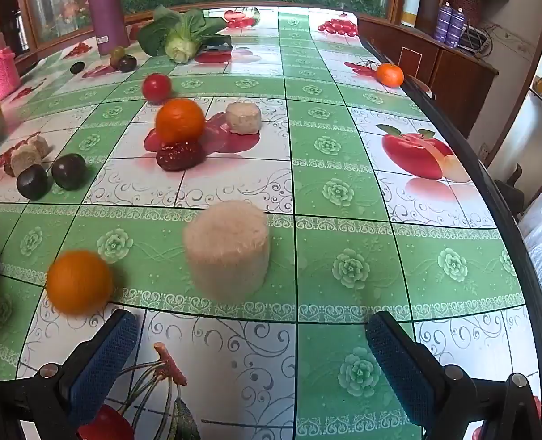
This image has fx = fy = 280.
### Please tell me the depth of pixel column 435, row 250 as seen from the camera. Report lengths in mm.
Around 140 millimetres.

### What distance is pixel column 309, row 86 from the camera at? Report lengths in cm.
Pixel column 309, row 86 sits about 26.2 centimetres away.

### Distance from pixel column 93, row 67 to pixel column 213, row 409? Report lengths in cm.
They're about 48.9 centimetres apart.

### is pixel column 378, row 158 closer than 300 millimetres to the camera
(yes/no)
yes

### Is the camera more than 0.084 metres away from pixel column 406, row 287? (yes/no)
yes

